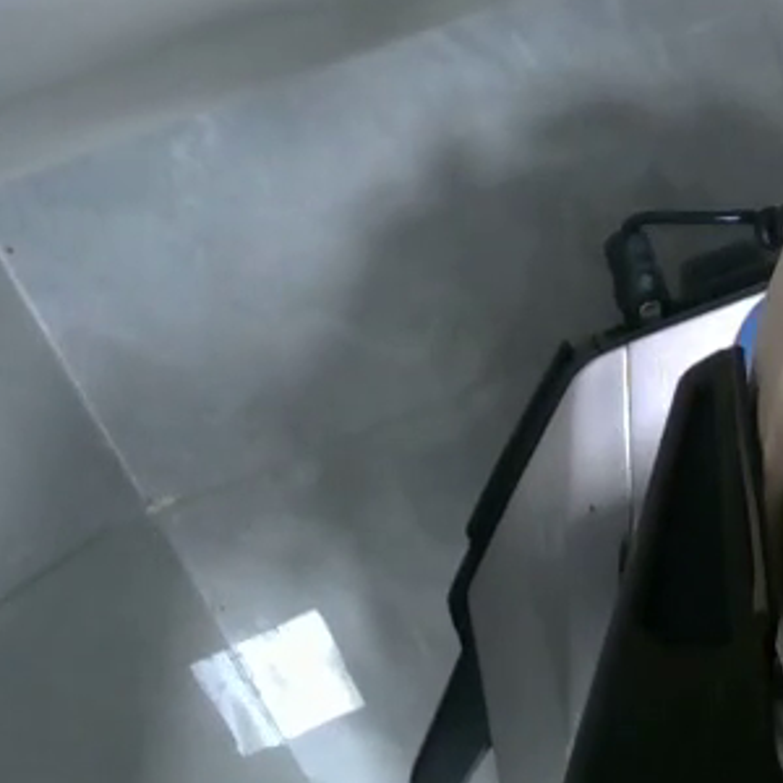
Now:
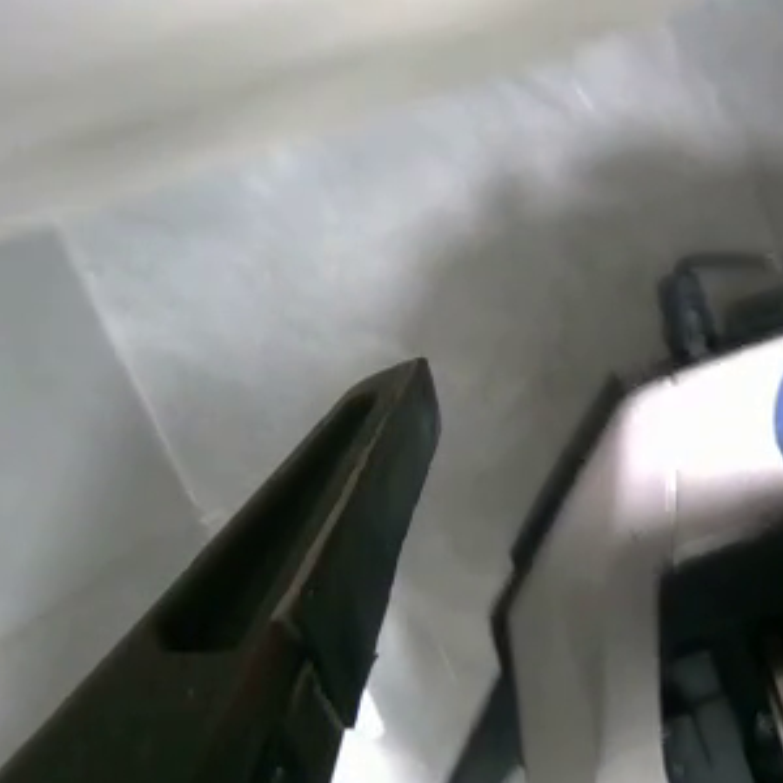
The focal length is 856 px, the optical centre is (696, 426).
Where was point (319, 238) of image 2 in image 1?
[254, 211]
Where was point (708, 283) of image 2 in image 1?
[658, 241]
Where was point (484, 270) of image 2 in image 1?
[430, 238]
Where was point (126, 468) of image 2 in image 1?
[64, 460]
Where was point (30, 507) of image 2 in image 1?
out of view
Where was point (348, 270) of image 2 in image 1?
[287, 243]
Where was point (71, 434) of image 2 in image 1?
[0, 428]
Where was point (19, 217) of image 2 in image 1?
out of view
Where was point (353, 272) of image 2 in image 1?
[293, 246]
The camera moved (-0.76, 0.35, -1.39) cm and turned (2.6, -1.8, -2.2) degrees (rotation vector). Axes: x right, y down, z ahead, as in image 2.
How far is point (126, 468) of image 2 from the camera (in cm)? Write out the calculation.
Match in image 1: (64, 460)
Lens distortion: too large to triangulate
Depth ≈ 58.2 cm
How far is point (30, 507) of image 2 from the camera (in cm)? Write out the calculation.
Match in image 1: out of view, so can't triangulate
Depth ≈ 48.6 cm
